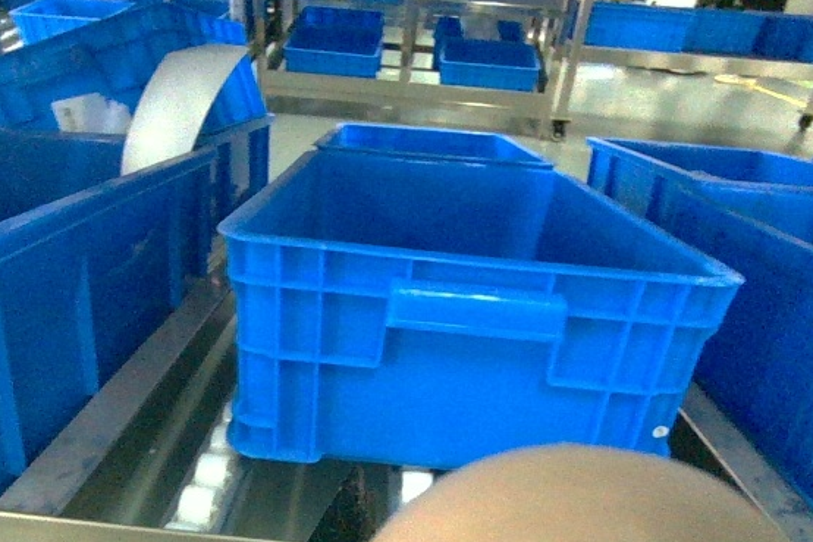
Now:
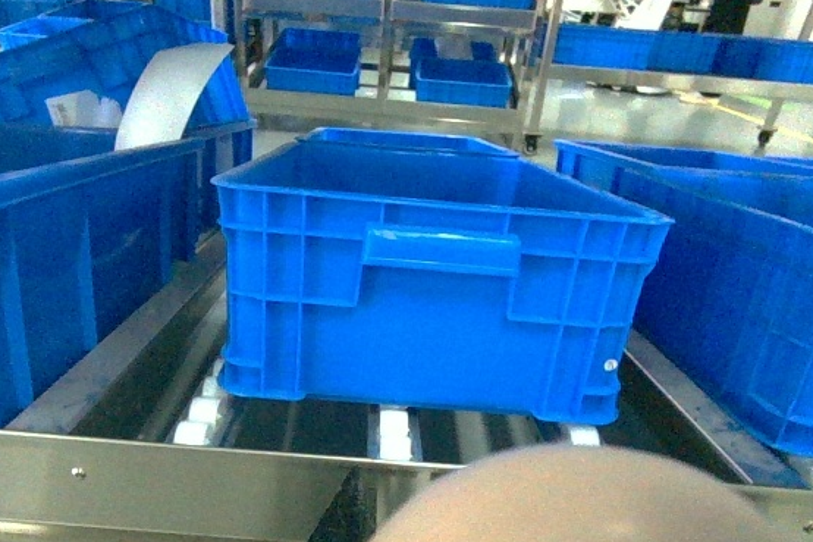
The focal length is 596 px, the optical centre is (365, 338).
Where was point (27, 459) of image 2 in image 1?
[16, 539]
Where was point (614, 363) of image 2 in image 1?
[664, 430]
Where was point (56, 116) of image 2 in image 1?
[62, 121]
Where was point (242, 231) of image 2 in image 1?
[253, 285]
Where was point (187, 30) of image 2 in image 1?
[200, 26]
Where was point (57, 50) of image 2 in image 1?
[63, 52]
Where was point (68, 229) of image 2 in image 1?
[63, 275]
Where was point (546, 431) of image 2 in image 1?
hidden
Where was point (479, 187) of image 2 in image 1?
[509, 199]
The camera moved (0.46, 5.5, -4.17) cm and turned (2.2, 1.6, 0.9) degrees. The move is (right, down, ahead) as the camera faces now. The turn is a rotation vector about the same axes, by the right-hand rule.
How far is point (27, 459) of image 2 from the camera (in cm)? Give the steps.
In image 1: (16, 539)
Lens distortion: small
Without the rotation = (16, 539) rotated by (-2.2, -1.6, -0.9) degrees = (-8, 574)
Disparity in y = 574 − 459 = 115 px
Pixels from centre = 574 − 338 = 236 px
Depth = (focal length × move down − pixels from centre × move ahead) ÷ disparity = (596 × 5.5 − 236 × (-4.17)) ÷ 115 = (3278 − (-984.12)) ÷ 115 = 4262.12 ÷ 115 = 37.1 cm
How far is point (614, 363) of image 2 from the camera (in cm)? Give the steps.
In image 1: (664, 430)
Lens distortion: small
Without the rotation = (664, 430) rotated by (-2.2, -1.6, -0.9) degrees = (647, 448)
Disparity in y = 448 − 363 = 85 px
Pixels from centre = 448 − 338 = 110 px
Depth = (focal length × move down − pixels from centre × move ahead) ÷ disparity = (596 × 5.5 − 110 × (-4.17)) ÷ 85 = (3278 − (-458.7)) ÷ 85 = 3736.7 ÷ 85 = 44.0 cm
